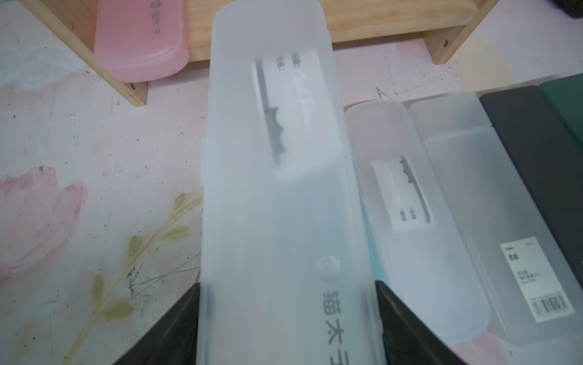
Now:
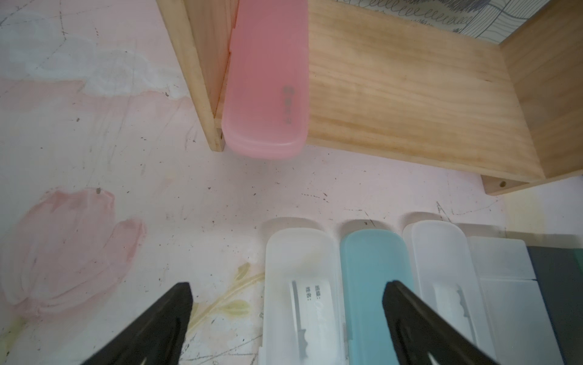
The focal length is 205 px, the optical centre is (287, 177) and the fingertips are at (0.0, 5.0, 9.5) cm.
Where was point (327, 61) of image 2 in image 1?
out of view
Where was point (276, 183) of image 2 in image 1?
[202, 118]
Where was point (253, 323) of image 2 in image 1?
[195, 241]
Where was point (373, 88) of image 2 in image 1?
out of view
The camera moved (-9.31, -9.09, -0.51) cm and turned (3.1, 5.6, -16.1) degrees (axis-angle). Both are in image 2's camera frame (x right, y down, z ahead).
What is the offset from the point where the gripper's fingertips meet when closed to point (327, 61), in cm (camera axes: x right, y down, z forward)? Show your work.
Same point in image 1: out of view, so can't triangulate
Depth by eye ≈ 23.3 cm
Right of the camera ≈ 4.5 cm
Down from the camera ≈ -12.3 cm
From the fingertips = (right, down, depth) − fingertips = (4.5, -12.3, 23.3) − (0.0, 5.0, 9.5) = (4.5, -17.3, 13.8) cm
Is that point where the fingertips would close? no
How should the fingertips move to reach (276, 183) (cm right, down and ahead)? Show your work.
Same point in image 1: (202, 118)
Lens distortion: small
With the camera's turn undone = (202, 118) rotated by (-3.1, -5.6, 16.1) degrees = (199, 103)
Disparity in y = 103 − 183 = -80 px
Pixels from centre = 103 − 177 = -74 px
Depth = (focal length × move down − pixels from centre × move ahead) / disparity = (205 × (-9.09) − (-74) × (-0.51)) / (-80) = (-1863.45 − 37.74) / (-80) = -1901.19 / (-80) = 23.8 cm
Right of the camera = (x − centre x) × depth / focal length = (276 − 287) × 23.8 / 205 = -1.3 cm
Down from the camera = (y − centre y) × depth / focal length = (183 − 177) × 23.8 / 205 = 0.7 cm
From the fingertips = (right, down, depth) − fingertips = (-1.3, 0.7, 23.8) − (0.0, 5.0, 9.5) = (-1.3, -4.3, 14.3) cm
Is that point where the fingertips would close? no
